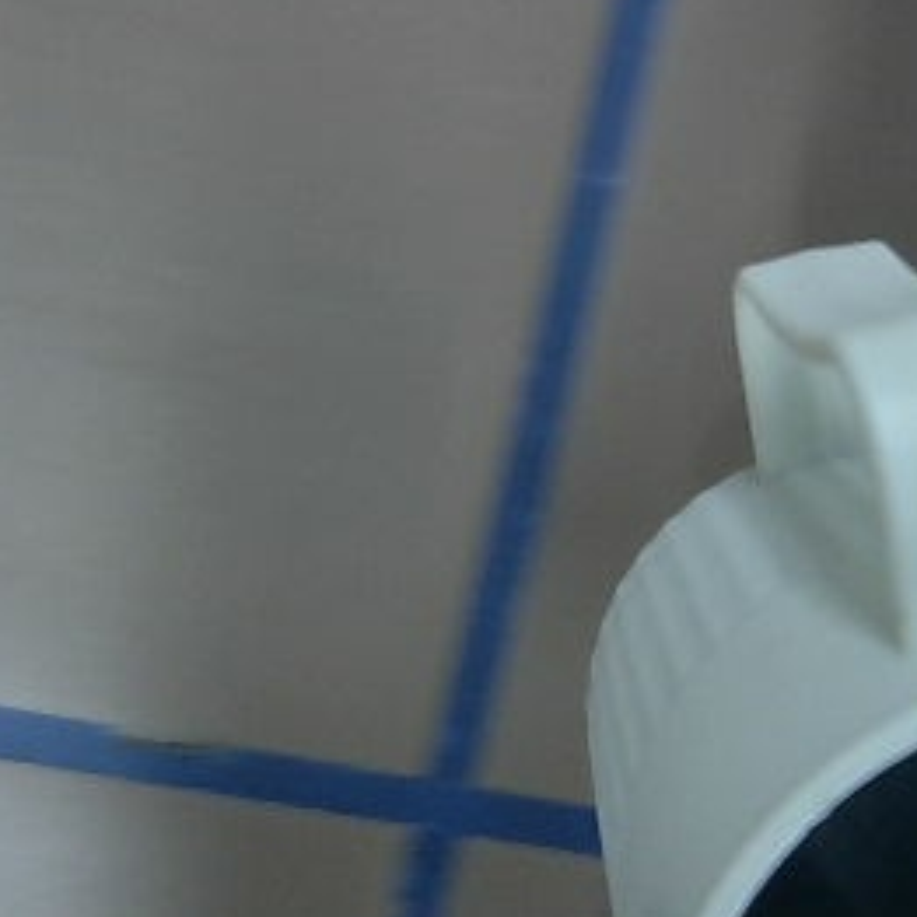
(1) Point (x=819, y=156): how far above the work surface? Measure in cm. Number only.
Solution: 0
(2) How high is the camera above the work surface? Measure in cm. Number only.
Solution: 30
